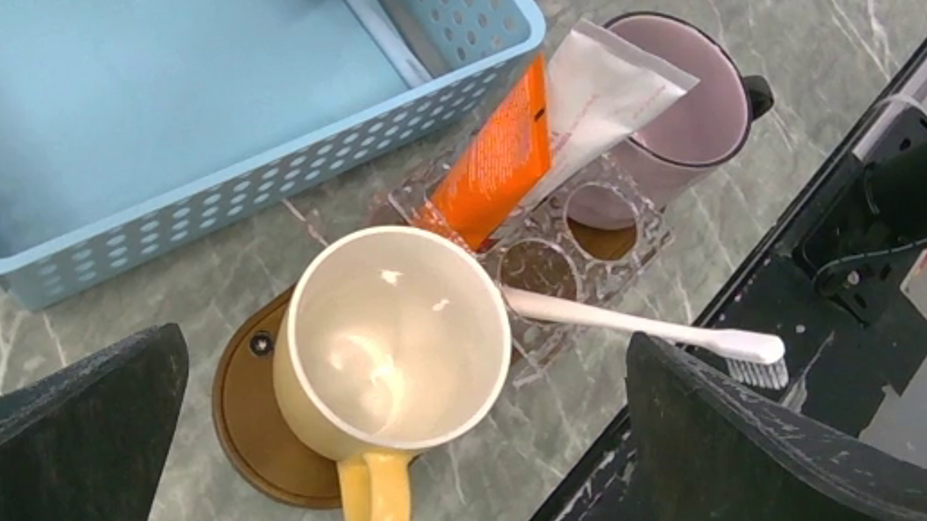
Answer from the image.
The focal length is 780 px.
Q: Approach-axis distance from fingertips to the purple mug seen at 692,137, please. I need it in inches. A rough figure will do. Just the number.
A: 9
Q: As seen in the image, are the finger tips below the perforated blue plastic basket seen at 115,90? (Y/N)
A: Y.
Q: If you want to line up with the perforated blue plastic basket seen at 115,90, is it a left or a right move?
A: left
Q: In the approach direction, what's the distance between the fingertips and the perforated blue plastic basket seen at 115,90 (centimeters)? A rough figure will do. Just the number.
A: 24
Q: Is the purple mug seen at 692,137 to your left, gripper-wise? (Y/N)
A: N.
